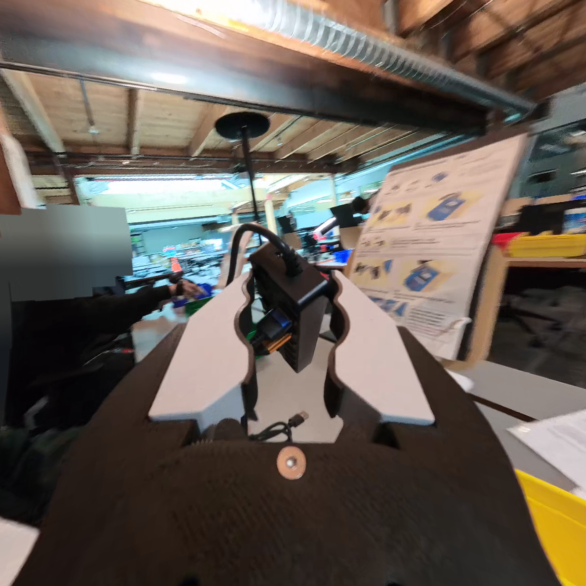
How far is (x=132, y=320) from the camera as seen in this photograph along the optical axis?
45.68 inches

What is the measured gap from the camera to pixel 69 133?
4.440 m

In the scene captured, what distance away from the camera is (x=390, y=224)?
0.591m

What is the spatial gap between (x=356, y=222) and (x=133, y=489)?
2308 millimetres

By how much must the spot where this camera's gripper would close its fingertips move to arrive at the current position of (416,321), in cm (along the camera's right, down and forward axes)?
(23.9, 6.9, 32.4)

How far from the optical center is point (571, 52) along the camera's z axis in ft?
12.785

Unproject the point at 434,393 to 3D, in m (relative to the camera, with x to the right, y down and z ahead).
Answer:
(0.039, 0.028, 0.068)

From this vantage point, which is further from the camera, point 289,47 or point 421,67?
point 421,67

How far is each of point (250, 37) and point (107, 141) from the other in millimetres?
4251

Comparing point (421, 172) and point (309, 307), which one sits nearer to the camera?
point (309, 307)

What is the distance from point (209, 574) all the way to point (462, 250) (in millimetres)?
530

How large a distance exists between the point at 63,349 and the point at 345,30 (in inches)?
122.02

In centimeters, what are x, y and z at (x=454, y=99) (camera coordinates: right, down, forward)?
(285.0, -342.0, 433.5)

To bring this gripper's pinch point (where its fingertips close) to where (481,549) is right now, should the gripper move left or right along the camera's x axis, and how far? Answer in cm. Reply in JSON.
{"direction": "right", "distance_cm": 3.0}

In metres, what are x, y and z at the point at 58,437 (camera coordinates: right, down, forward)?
(-0.406, 0.250, 0.425)

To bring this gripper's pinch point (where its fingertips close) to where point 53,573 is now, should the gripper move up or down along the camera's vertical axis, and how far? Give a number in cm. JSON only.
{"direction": "down", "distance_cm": 5.9}

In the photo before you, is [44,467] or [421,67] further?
[421,67]

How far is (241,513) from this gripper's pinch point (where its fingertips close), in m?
0.122

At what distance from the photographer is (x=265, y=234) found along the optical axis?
0.439 feet

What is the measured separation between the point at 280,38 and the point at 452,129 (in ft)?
13.023

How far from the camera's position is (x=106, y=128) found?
4.485 meters

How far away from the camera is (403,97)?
374.8 cm

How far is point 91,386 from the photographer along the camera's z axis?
41.27 inches

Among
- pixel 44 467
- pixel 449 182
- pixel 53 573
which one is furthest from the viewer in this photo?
pixel 449 182

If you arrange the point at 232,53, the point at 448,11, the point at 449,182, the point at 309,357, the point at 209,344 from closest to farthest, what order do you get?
the point at 209,344 → the point at 309,357 → the point at 449,182 → the point at 232,53 → the point at 448,11

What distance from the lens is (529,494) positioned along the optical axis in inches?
10.41

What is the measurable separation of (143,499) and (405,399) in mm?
62
